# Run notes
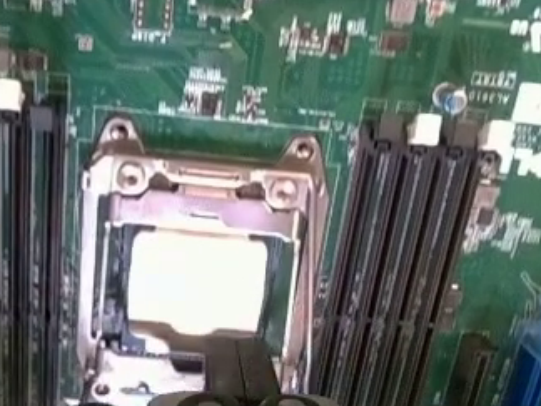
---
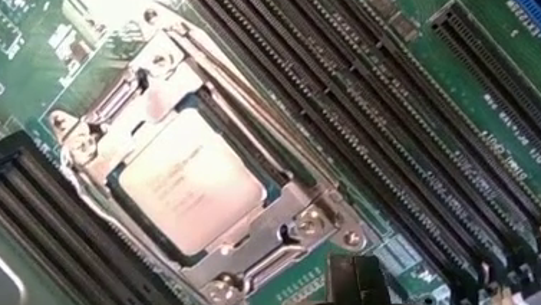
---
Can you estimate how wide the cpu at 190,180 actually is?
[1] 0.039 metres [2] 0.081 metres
[1] 0.039 metres

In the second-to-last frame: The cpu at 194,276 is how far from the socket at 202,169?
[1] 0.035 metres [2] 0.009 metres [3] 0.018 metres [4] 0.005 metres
[1] 0.035 metres

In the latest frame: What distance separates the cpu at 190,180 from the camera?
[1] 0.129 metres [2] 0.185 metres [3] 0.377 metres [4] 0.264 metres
[2] 0.185 metres

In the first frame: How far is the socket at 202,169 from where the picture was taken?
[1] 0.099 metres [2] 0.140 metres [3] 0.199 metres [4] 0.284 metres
[3] 0.199 metres

